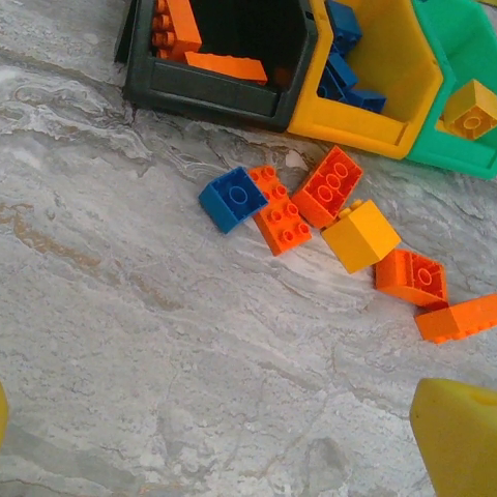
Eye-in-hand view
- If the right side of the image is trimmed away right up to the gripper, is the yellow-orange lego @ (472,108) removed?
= yes
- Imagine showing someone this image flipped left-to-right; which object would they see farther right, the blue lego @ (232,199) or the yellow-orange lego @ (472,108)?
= the blue lego
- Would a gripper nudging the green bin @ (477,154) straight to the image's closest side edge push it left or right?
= right
